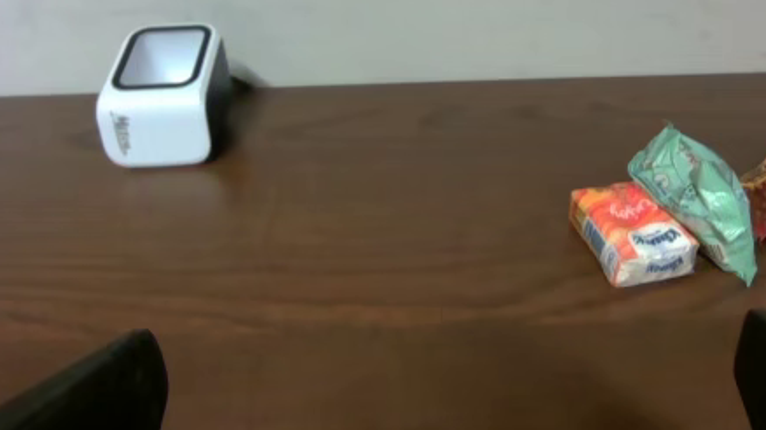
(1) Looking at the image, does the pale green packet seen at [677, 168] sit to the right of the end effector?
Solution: Yes.
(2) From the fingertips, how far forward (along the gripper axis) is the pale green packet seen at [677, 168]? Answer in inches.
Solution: About 10.6 inches.
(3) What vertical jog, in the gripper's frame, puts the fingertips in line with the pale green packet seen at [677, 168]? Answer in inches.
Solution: 3.4 inches down.
